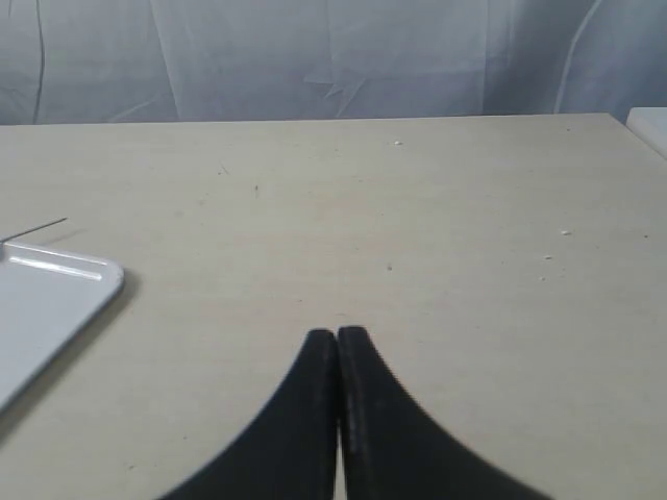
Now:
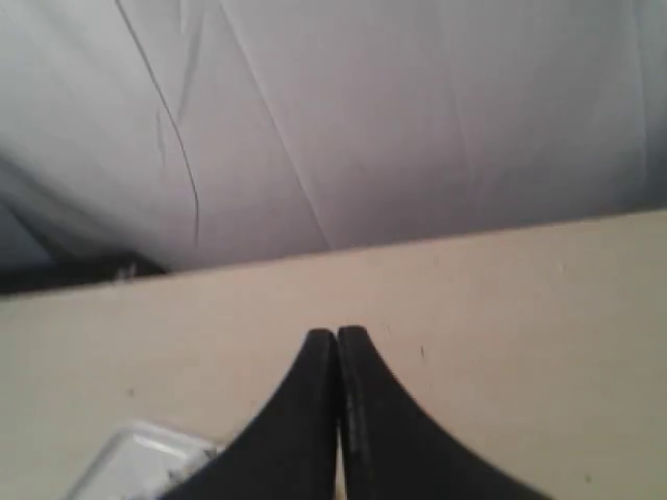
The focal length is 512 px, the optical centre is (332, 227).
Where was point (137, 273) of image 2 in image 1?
out of view
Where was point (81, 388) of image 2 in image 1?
out of view
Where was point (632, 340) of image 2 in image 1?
[446, 183]
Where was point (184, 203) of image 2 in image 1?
[28, 65]
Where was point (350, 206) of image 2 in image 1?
[213, 95]
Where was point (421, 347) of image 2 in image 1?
[255, 181]
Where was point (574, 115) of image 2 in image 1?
[430, 26]
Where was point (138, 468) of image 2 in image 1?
out of view
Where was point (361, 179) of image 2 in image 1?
[227, 63]
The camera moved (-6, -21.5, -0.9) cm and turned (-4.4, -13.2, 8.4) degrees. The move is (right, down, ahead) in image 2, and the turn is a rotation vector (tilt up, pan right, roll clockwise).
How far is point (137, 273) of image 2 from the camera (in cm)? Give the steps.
Same point in image 1: out of view, so can't triangulate
Depth by eye: about 110.3 cm
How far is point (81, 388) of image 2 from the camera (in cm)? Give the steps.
Same point in image 1: out of view, so can't triangulate
Depth by eye: about 64.0 cm
